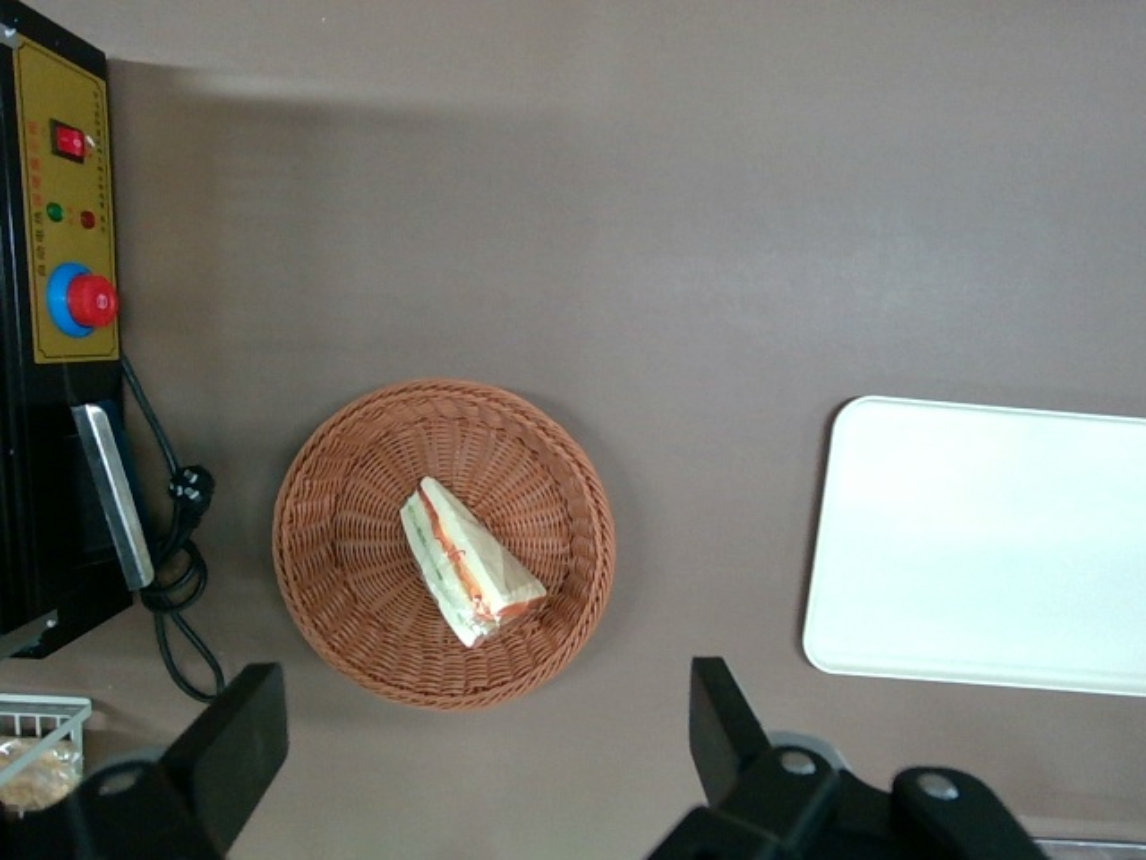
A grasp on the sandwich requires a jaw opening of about 2.7 in.
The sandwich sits 21.5 in from the camera.
